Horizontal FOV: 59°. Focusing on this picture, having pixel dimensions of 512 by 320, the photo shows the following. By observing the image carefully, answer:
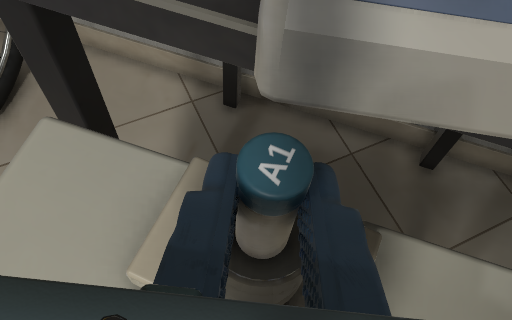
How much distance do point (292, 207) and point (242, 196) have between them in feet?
0.05

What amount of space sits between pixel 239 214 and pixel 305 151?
3.7 centimetres

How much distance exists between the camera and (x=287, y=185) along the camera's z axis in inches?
5.24

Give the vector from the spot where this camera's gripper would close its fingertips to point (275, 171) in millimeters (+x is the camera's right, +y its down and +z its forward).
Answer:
(1, -5, -29)

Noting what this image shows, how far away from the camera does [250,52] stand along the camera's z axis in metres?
0.21

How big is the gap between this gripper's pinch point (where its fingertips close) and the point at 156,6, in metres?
0.10

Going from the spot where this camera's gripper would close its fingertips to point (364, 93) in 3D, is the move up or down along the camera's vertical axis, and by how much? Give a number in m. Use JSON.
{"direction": "up", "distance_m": 0.028}

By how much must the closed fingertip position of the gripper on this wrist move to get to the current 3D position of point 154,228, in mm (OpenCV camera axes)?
(-61, 30, 87)

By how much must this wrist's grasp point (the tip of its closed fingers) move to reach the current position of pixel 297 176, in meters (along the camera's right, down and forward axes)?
(0.007, -0.003, -0.029)

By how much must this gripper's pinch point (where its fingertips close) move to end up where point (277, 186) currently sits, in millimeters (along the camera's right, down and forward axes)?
(1, 0, -31)

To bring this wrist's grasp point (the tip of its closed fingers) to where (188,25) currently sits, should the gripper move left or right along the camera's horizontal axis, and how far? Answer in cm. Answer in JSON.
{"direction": "left", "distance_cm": 3.5}

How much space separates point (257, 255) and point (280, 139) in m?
0.06

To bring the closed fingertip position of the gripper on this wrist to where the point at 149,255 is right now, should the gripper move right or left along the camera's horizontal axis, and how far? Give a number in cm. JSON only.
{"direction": "left", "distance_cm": 6.2}

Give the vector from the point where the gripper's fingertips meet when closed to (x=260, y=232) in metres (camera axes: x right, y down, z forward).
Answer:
(-0.003, 0.017, -0.005)

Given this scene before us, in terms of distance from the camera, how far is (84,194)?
0.28 meters

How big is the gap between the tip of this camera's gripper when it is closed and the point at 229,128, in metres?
0.94

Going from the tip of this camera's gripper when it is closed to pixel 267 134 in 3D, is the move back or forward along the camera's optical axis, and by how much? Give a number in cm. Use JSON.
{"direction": "back", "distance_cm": 2.2}

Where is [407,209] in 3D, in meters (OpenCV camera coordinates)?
(0.337, 0.110, 1.014)

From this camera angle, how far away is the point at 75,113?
1.381ft

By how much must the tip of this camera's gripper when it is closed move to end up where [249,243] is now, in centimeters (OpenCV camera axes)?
(-0.7, 2.4, 0.9)
